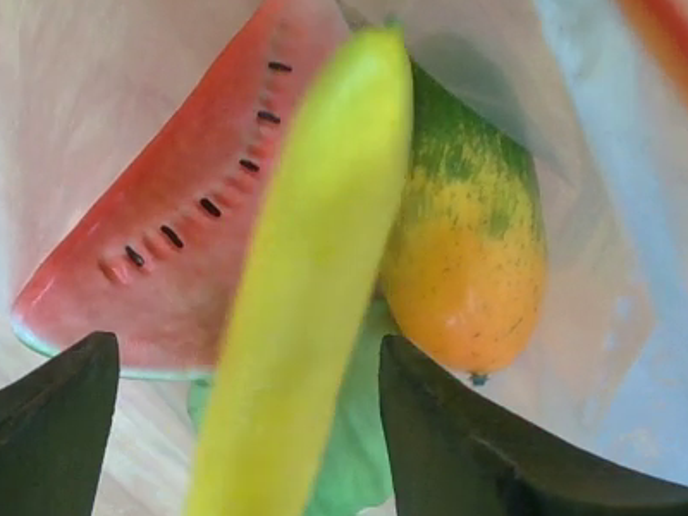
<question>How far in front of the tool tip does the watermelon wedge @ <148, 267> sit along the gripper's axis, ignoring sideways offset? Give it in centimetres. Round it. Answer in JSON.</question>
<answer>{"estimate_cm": 4}</answer>
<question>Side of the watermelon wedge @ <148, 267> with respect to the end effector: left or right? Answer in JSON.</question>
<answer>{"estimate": "left"}</answer>
